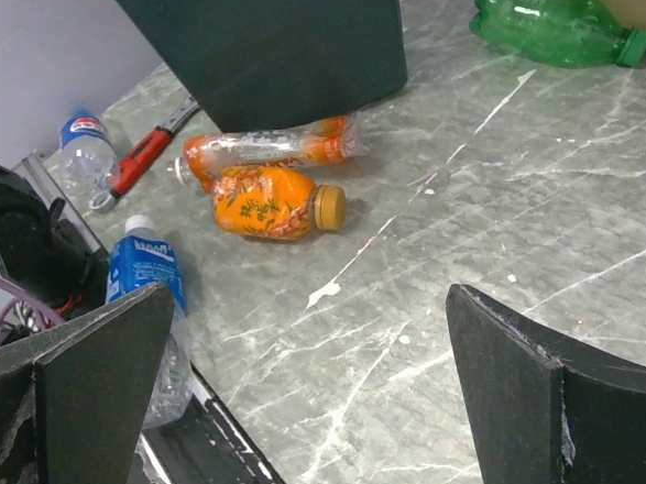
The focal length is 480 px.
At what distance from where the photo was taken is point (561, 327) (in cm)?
33.3

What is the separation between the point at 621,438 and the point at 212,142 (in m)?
0.454

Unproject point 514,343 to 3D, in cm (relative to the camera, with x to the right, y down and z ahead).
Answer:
(3.8, 2.0, 9.6)

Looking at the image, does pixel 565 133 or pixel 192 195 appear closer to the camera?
pixel 565 133

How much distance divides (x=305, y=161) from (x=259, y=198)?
0.060 m

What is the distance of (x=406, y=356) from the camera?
0.359 meters

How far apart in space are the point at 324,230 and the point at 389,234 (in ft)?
0.208

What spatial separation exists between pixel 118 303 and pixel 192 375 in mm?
311

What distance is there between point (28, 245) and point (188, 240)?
144 millimetres

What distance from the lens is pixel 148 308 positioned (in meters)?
0.132

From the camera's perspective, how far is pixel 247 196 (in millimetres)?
427

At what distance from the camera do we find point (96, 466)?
10.4 cm

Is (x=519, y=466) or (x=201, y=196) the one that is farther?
(x=201, y=196)

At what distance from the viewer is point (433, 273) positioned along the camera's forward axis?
1.274 feet

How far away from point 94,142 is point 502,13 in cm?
46.4

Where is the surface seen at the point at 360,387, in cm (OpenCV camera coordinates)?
(2.8, 10.9, 35.8)

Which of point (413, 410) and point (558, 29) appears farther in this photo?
point (558, 29)

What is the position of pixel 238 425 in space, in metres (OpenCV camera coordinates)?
(-0.066, 0.143, 0.375)

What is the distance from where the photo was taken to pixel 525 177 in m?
0.408

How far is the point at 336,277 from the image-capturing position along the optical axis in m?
0.417

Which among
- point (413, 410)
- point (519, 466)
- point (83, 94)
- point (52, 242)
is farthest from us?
point (83, 94)

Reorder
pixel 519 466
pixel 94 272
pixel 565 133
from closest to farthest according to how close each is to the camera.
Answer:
pixel 519 466
pixel 565 133
pixel 94 272

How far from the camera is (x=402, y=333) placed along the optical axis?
369mm
